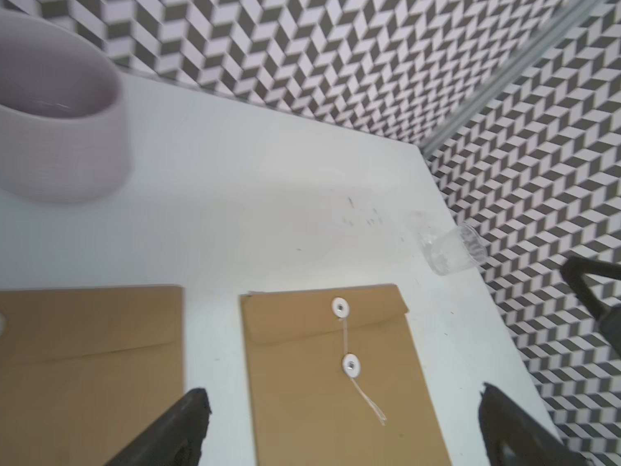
Where is the cup at (32, 87) vertically relative to where my hand is pointing, in the wrist camera image? Give it in cm. Format: JSON Count down as positive. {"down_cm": -8.9}
sideways move needed to align with the cup at (32, 87)? Give it in cm. Format: JSON Positive means right. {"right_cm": -23.9}
How far is the cup at (32, 87) in front of your fingers, counting only the gripper's forward direction? Give it in cm. Format: JSON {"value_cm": 18.7}
